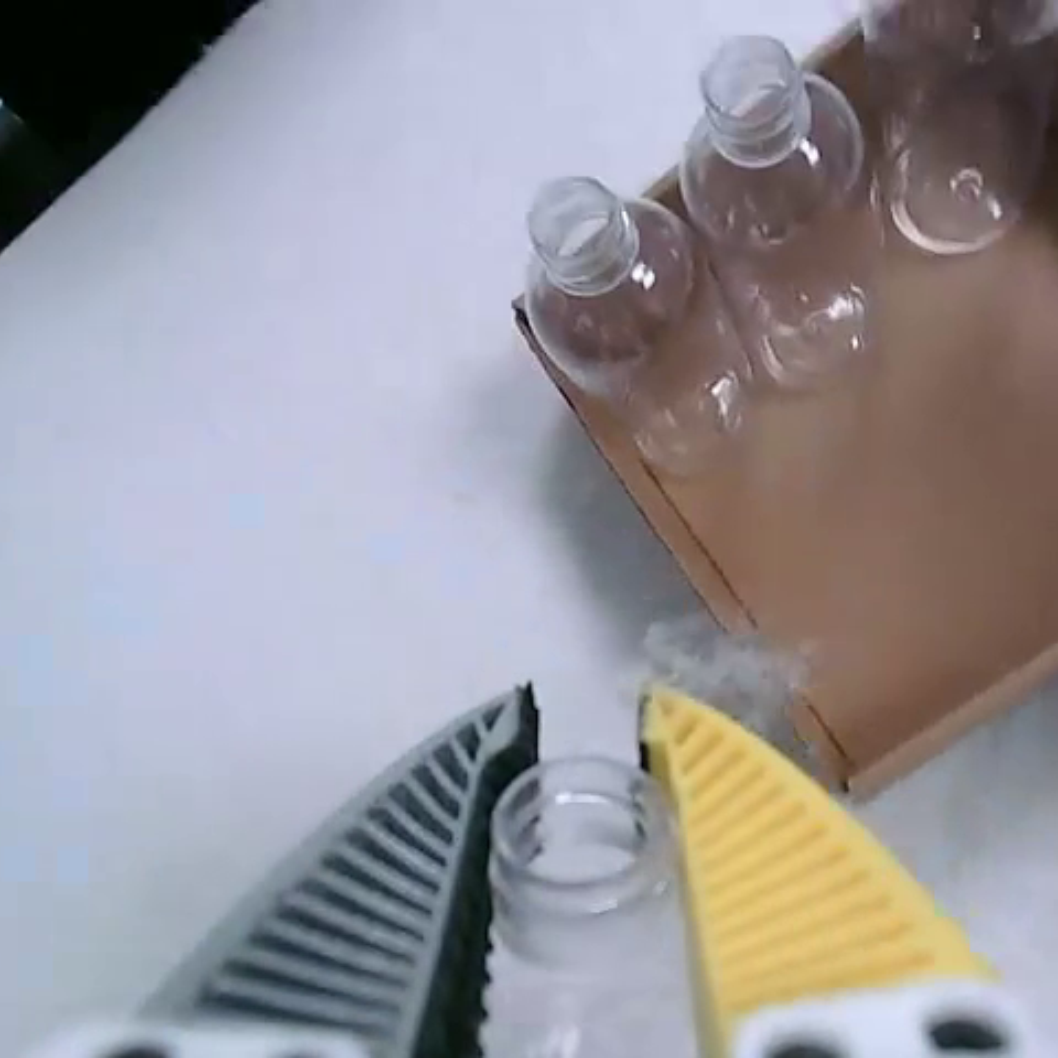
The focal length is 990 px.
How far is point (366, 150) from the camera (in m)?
0.36
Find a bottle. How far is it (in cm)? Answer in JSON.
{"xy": [776, 181], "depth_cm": 20.7}
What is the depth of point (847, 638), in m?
0.28
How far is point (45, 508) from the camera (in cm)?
36.3
